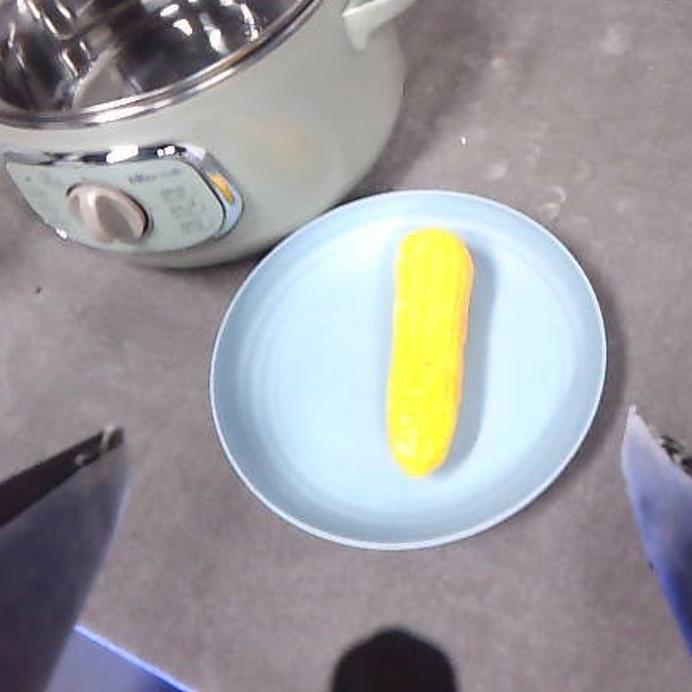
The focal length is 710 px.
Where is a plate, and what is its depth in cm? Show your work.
Pixel: (300, 362)
Opposite edges: (211, 369), (603, 369)
Apparent size = 603 - 211 = 392 px
Actual size ≈ 19.7 cm
Depth = focal length * actual size / apparent size = 710 * 19.7 / 392 = 35.7 cm
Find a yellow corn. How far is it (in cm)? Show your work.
Pixel: (435, 262)
Opposite edges: (420, 476), (436, 228)
Apparent size = sqrt((436 - 420)^2 + (476 - 228)^2) = 249 px
Actual size ≈ 12.7 cm
Depth = focal length * actual size / apparent size = 710 * 12.7 / 249 = 36.2 cm
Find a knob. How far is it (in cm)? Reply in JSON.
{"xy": [110, 215], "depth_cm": 36.0}
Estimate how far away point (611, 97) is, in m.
0.447
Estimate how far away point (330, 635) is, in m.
0.317
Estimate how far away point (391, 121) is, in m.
0.430
